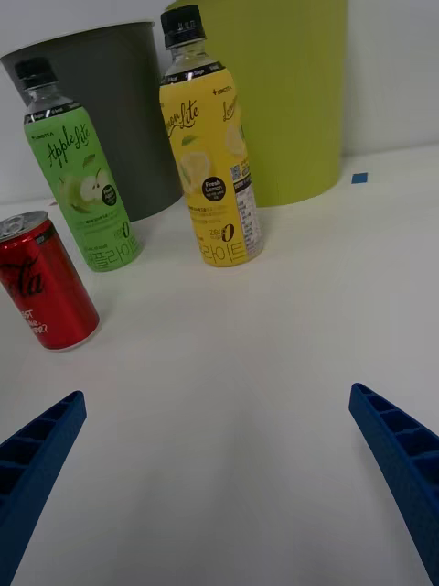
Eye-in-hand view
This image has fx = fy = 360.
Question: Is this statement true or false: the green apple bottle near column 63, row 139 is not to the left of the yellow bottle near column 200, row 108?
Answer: false

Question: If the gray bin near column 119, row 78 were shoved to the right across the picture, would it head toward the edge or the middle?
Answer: the middle

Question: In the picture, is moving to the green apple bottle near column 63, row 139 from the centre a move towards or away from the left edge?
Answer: towards

